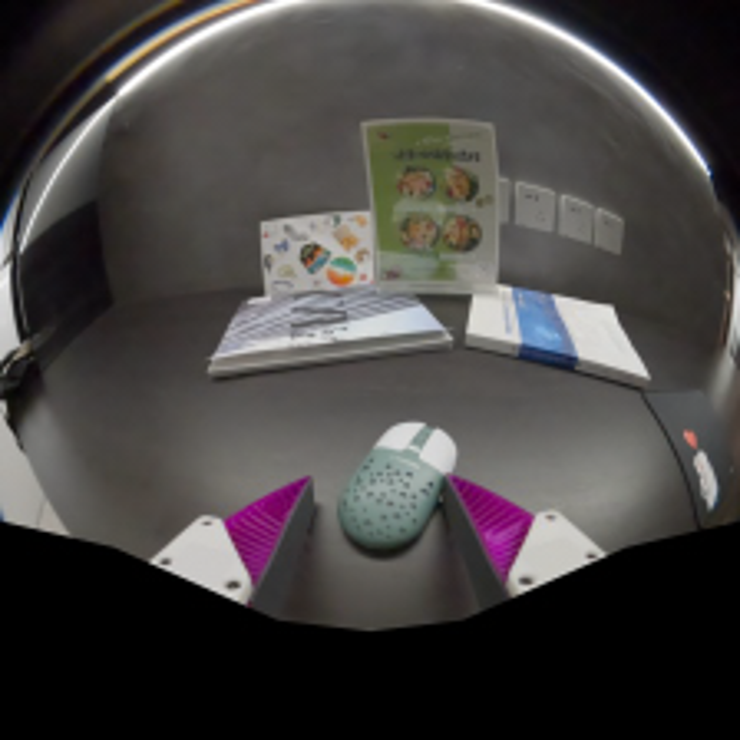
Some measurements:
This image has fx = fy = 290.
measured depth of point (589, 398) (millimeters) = 267
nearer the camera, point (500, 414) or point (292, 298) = point (500, 414)
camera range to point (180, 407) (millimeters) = 269
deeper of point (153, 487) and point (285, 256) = point (285, 256)
